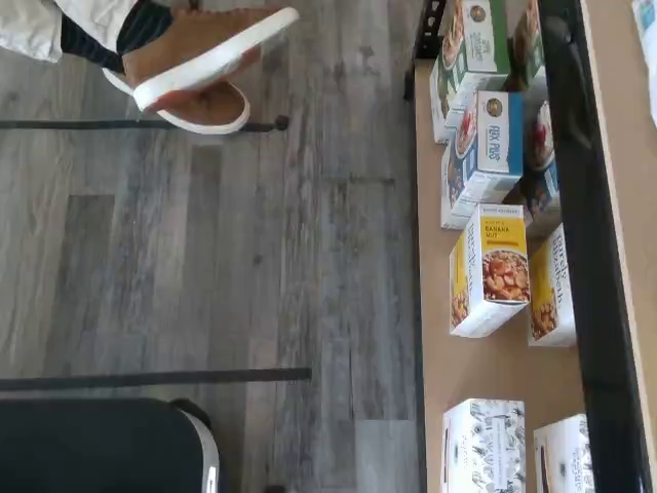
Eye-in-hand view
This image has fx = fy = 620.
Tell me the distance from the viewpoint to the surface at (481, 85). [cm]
Roughly 89.1cm from the viewpoint.
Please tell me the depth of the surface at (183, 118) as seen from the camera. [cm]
Depth: 112.0cm.
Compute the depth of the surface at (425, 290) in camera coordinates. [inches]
It's about 38.6in away.
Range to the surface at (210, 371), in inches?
It's roughly 39.5in from the lens.
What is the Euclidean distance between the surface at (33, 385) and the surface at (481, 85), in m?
About 0.831m.
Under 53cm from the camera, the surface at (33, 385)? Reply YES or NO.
NO
